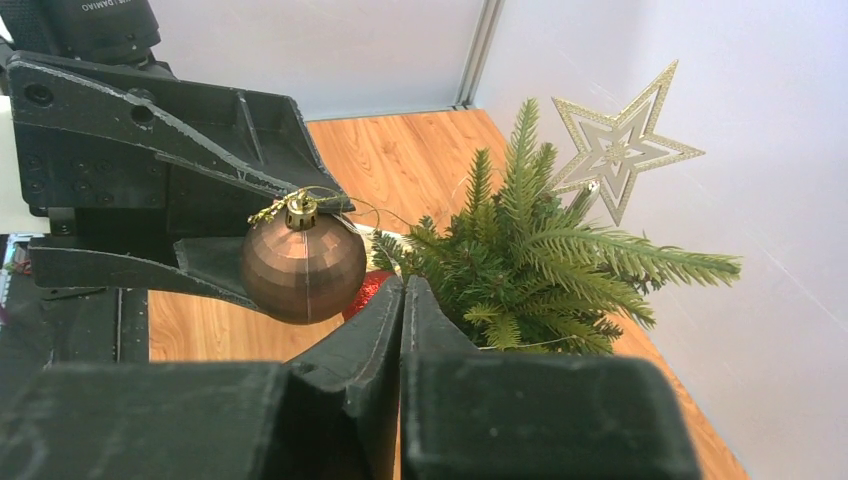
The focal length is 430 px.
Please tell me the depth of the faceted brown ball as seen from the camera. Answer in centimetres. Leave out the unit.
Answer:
14.5
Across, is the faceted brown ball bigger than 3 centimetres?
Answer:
Yes
